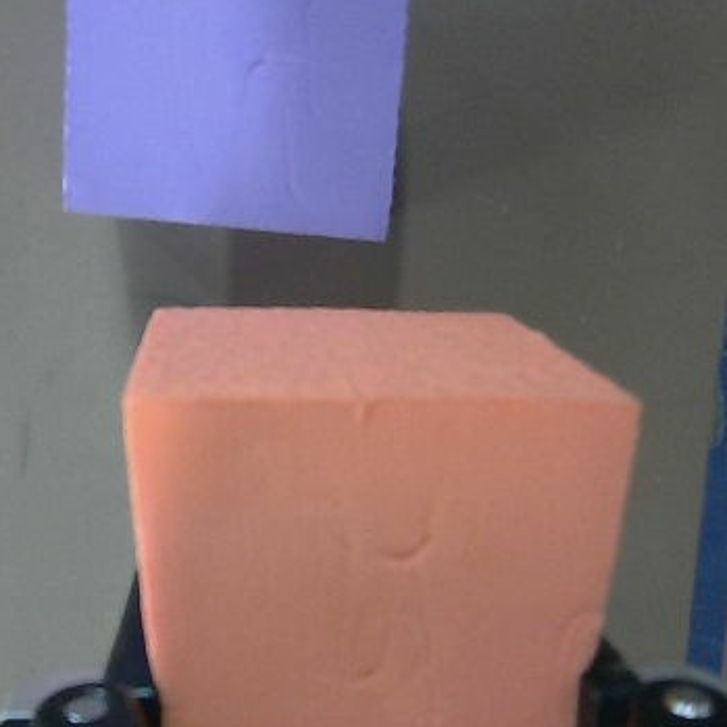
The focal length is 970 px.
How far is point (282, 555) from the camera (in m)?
0.11
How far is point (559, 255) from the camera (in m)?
0.24
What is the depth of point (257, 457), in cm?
10.7
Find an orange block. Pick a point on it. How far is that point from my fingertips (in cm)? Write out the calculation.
Where the fingertips would meet: pixel (347, 613), depth ≈ 15.9 cm
Orange block: pixel (378, 494), depth ≈ 10.9 cm
Forward = object depth - fingertip depth = 10.9 - 15.9 = -5.0 cm
Right of the fingertips ≈ 0.0 cm
Down from the fingertips ≈ -2.5 cm
Straight-line distance = sqrt(forward^2 + right^2 + down^2) = sqrt((-5.0)^2 + 0.0^2 + (-2.5)^2) = 5.6 cm
